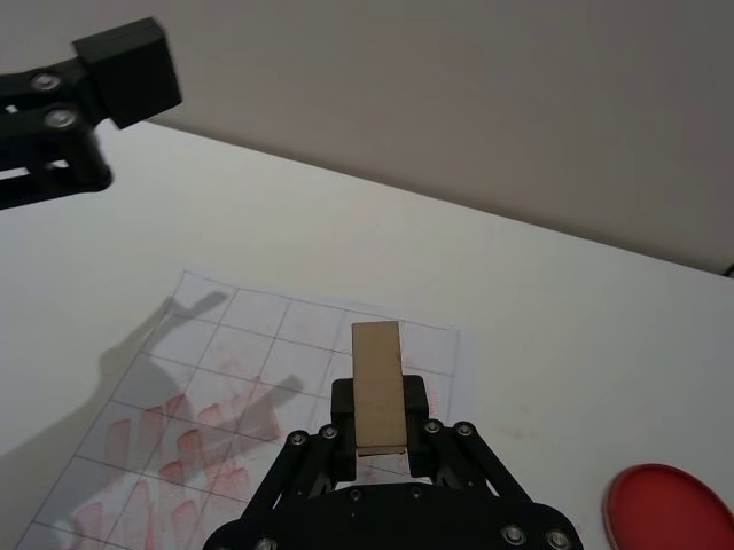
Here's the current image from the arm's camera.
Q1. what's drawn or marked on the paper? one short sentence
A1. It has a grid of dark lines with reddish smudged marks in some of the cells.

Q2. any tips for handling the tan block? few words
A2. Grip its sides firmly, keep it level.

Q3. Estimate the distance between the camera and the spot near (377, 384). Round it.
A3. 6 inches

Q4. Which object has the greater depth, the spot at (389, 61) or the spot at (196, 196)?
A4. the spot at (196, 196)

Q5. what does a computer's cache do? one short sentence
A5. It keeps frequently used data close at hand so it can be accessed faster.

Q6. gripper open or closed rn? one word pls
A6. Closed

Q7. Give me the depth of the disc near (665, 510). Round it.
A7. 9 inches

